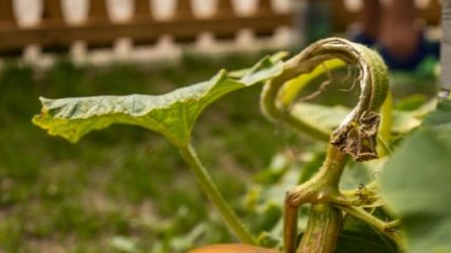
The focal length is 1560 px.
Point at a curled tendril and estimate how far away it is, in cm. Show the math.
Pixel: (364, 108)
Opposite edges: (285, 63), (379, 120)
Size in pixels = √((379 - 285)² + (120 - 63)²) = 110 px
True size ≈ 11.5 cm
Distance = focal length × true size / size in pixels = 1560 × 11.5 / 110 = 163.1 cm
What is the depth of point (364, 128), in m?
1.588
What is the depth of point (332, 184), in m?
1.643
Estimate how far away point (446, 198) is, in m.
1.135
